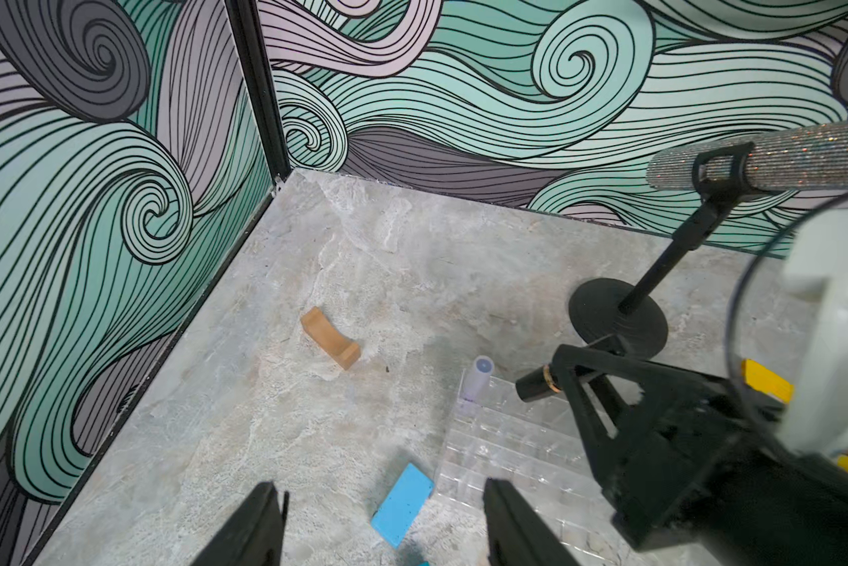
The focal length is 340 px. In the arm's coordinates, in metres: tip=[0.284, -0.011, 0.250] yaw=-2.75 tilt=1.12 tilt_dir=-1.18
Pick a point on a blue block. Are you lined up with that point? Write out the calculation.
Blue block: pixel (397, 512)
Where the gripper would land if lowered vertically: (379, 552)
Error right in the image ≈ 0.015 m
Error up in the image ≈ 0.025 m
Image right, in the arm's axes = (cos(yaw), sin(yaw)) = (cos(-2.75), sin(-2.75)) = (-0.924, -0.382)
Image up, in the arm's axes = (-sin(yaw), cos(yaw)) = (0.382, -0.924)
Move = error right × image right + error up × image up = 0.015 × (-0.924, -0.382) + 0.025 × (0.382, -0.924) = (-0.004, -0.029) m
New position = tip + move = (0.284, -0.011) + (-0.004, -0.029) = (0.280, -0.040) m
Distance to move = √((-0.004)² + (-0.029)²) = 0.029 m
Lined up (within 0.02 m)? 0.029 ≥ 0.02, so no
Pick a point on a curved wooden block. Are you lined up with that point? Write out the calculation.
Curved wooden block: pixel (337, 345)
Where the gripper would land if lowered vertically: (379, 552)
Error right in the image ≈ -0.051 m
Error up in the image ≈ 0.186 m
Image right, in the arm's axes = (cos(yaw), sin(yaw)) = (cos(-2.75), sin(-2.75)) = (-0.924, -0.382)
Image up, in the arm's axes = (-sin(yaw), cos(yaw)) = (0.382, -0.924)
Move = error right × image right + error up × image up = -0.051 × (-0.924, -0.382) + 0.186 × (0.382, -0.924) = (0.118, -0.152) m
New position = tip + move = (0.284, -0.011) + (0.118, -0.152) = (0.402, -0.163) m
Distance to move = √(0.118² + (-0.152)²) = 0.192 m
Lined up (within 0.02 m)? 0.192 ≥ 0.02, so no
